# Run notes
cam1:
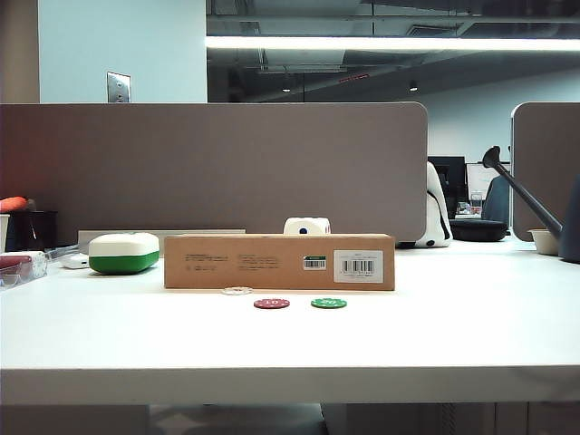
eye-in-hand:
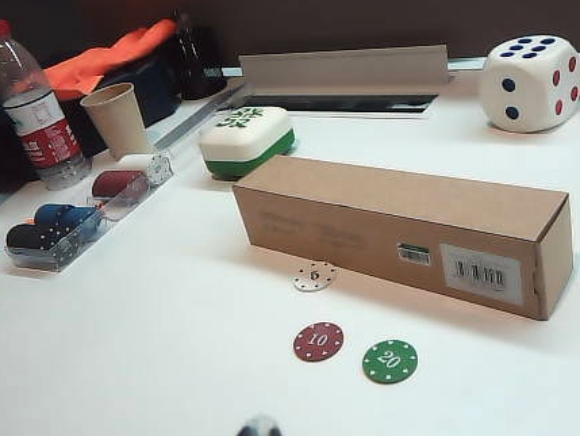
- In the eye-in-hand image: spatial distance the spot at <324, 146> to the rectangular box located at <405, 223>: 31 centimetres
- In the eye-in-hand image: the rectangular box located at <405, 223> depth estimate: 46 centimetres
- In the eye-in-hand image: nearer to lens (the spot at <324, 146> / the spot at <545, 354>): the spot at <545, 354>
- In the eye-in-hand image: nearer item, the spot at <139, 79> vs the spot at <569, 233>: the spot at <569, 233>
